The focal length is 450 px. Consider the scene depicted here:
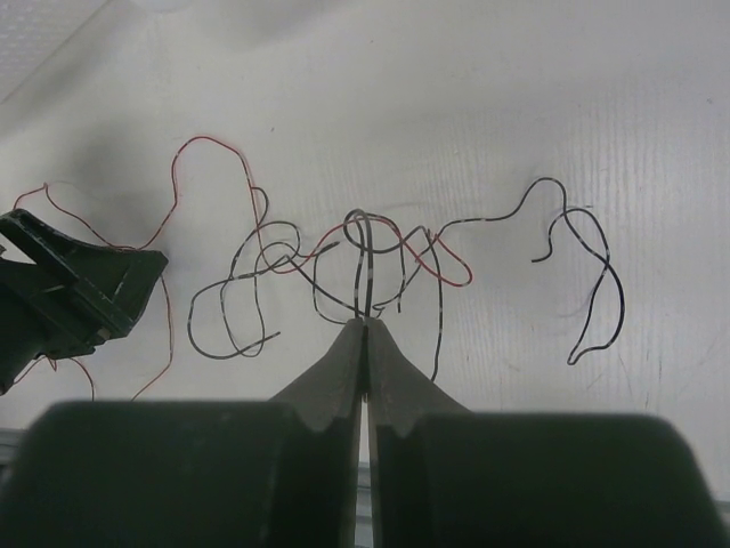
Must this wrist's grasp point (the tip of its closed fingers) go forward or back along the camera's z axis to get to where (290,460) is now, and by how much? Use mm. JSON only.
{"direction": "back", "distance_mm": 112}

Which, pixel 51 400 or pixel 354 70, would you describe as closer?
pixel 354 70

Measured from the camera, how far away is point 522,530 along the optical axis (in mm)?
29

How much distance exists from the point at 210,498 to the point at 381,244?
0.282 metres

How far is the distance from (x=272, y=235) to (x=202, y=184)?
7.2 centimetres

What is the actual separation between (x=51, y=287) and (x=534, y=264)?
299 millimetres

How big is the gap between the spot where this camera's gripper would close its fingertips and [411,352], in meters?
0.176

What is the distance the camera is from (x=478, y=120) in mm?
271

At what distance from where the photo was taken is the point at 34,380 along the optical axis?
47.6cm

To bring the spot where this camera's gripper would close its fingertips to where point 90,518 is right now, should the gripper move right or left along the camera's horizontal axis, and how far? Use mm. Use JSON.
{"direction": "left", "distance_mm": 18}

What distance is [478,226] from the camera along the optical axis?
28.4cm

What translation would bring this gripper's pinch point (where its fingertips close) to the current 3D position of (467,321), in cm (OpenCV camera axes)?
(6.9, 1.0, 15.0)

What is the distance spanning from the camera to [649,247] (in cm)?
25.4

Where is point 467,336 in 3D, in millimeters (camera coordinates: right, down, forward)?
(68, 38, 302)

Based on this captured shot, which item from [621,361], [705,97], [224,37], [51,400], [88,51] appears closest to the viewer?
[705,97]

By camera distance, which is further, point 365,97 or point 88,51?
point 88,51

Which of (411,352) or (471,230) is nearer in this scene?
(471,230)

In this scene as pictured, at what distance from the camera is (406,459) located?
0.039 meters

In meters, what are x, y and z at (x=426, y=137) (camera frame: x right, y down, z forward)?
(0.038, -0.091, 0.283)

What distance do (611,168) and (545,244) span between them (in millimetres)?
56

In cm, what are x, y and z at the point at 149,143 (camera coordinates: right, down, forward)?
(-17.6, -11.1, 35.9)

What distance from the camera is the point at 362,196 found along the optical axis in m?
0.306

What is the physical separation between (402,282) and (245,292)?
130 mm

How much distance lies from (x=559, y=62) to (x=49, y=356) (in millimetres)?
377

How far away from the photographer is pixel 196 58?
1.078 feet

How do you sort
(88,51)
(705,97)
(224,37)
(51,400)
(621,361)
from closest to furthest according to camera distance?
(705,97) < (621,361) < (224,37) < (88,51) < (51,400)

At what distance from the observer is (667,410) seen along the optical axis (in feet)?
0.882
